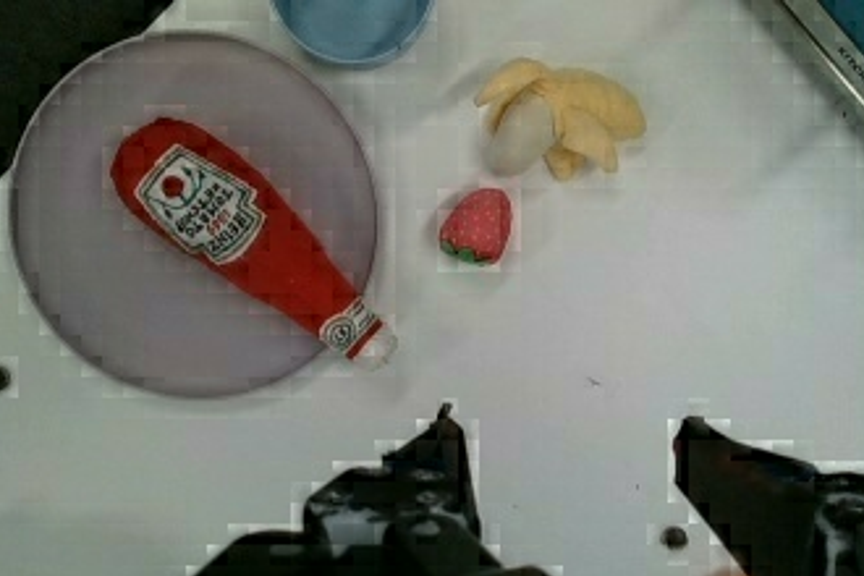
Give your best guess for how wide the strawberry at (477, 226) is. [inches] About 1.7 in, judging by the image.
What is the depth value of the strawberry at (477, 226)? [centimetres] It's 54.7 cm away.
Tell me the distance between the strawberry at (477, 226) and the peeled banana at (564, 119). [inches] I'd say 3.7 in.
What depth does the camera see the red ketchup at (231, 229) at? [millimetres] I'd estimate 521 mm.
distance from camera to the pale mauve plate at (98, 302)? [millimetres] The depth is 549 mm.
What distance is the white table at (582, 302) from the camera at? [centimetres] I'd estimate 57.1 cm.
